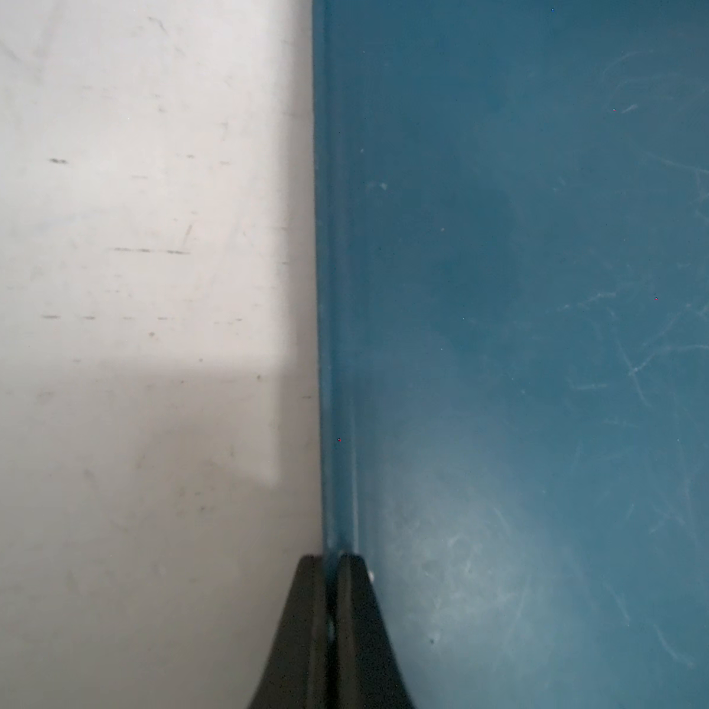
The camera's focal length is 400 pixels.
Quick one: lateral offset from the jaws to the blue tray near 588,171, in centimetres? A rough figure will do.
Right by 7 cm.
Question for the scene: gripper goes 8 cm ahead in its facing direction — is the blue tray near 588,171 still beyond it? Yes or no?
No.
